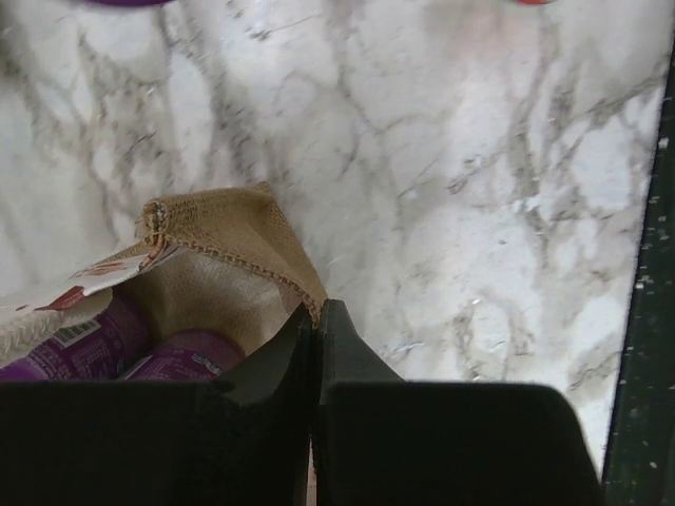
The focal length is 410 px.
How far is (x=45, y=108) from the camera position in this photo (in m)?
0.25

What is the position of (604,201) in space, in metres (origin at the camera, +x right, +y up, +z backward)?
(0.170, 0.036, -0.264)

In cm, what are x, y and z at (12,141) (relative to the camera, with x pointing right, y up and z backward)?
(-20.2, 7.2, -25.1)

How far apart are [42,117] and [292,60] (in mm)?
156

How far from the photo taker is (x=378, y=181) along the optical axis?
0.26 meters

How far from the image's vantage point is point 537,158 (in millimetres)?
258

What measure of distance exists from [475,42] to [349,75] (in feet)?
0.26

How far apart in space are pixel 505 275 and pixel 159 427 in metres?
0.27

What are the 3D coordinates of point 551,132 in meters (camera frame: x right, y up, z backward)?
(0.131, 0.079, -0.256)

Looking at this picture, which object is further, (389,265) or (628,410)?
(628,410)

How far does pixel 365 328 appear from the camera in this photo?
27.5 centimetres

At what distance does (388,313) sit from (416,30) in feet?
0.58

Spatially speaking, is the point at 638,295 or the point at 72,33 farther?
the point at 638,295

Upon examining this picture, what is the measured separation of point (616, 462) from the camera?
0.29m

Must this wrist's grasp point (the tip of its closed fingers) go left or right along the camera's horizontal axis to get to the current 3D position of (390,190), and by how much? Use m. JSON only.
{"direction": "right", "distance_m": 0.038}

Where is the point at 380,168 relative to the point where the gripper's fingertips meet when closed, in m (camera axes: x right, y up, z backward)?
(0.031, 0.075, -0.109)

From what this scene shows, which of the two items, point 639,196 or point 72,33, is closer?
point 72,33

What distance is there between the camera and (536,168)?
25.9 centimetres

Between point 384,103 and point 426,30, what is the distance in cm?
4.9

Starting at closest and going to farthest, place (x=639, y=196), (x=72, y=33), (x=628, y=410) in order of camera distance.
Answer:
(x=72, y=33) < (x=639, y=196) < (x=628, y=410)

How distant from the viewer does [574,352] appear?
280 mm

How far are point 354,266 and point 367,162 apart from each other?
6.6 centimetres

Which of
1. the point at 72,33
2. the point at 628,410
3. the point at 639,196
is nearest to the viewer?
the point at 72,33

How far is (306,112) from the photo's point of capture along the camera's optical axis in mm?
252

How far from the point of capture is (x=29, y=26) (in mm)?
241

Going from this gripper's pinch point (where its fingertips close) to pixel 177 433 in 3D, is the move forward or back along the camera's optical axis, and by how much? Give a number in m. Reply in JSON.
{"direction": "back", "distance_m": 0.113}

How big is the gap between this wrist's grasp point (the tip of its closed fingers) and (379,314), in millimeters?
130
